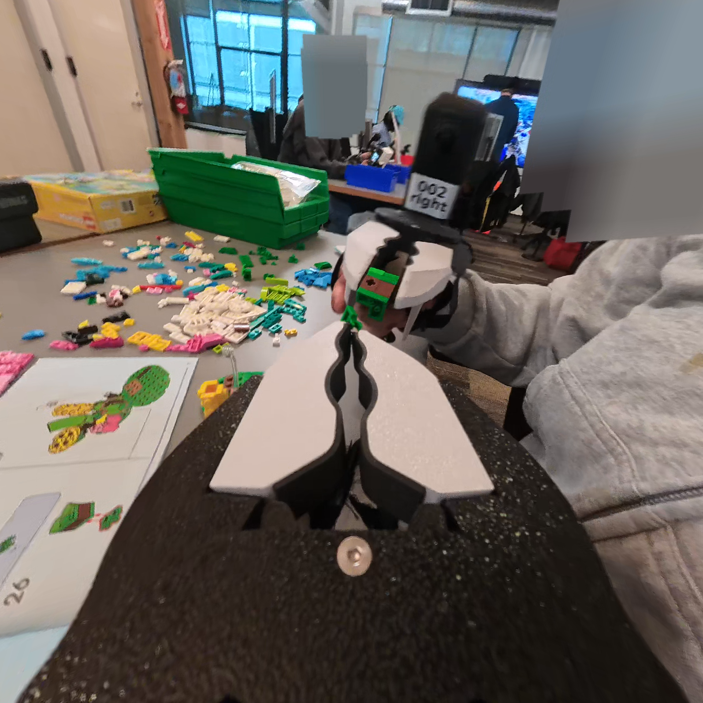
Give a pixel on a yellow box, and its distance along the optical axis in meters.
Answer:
[95,201], 0.491 meters

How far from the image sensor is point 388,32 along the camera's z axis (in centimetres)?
494.8

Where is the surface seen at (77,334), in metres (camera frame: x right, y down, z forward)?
(-0.267, -0.017, 0.287)

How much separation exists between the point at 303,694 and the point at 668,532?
148mm

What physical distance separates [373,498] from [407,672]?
0.04m

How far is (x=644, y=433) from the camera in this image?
0.14m

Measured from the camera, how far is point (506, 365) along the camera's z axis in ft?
1.19

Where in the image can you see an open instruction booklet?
(87, 410)

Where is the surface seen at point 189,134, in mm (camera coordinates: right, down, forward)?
(-2004, -2679, 3648)

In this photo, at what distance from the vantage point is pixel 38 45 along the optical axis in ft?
9.19

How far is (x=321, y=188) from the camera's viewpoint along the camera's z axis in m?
0.68

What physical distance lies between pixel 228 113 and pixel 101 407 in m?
6.29

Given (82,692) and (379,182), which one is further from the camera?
(379,182)

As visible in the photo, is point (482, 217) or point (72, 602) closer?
point (72, 602)

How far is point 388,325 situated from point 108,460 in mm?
221

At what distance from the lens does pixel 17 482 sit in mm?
175

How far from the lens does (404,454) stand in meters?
0.07

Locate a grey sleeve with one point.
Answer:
(570, 342)

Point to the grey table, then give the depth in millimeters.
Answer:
(38, 304), 324 millimeters

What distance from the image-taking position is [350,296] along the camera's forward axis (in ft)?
0.64

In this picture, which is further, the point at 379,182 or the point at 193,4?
the point at 193,4
